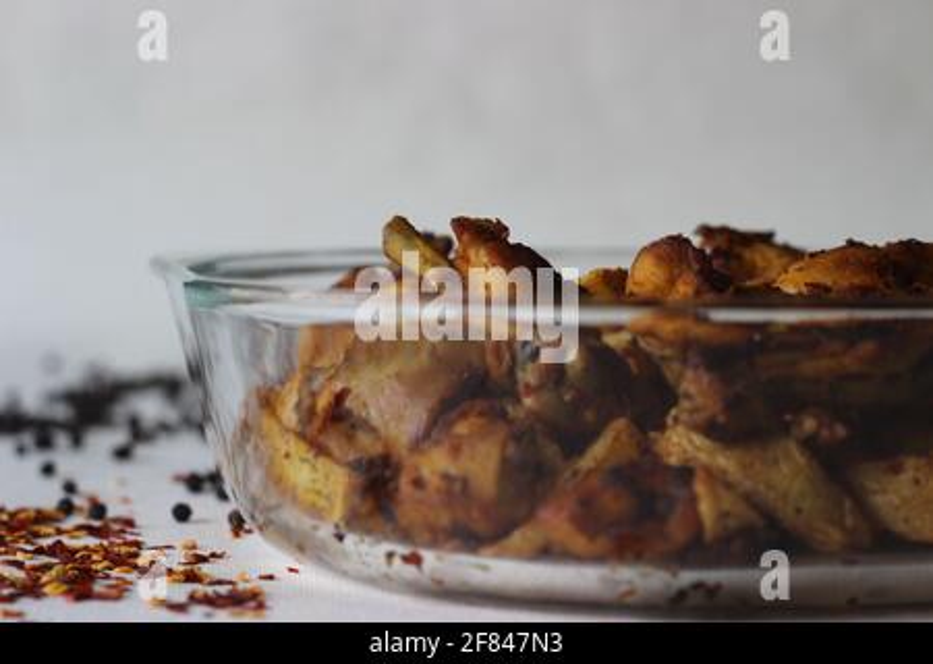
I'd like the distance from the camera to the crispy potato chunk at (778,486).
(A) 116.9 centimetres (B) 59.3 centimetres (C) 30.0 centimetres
B
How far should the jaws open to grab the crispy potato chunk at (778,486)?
1.8 centimetres
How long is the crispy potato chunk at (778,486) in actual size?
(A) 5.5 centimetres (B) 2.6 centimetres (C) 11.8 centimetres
A
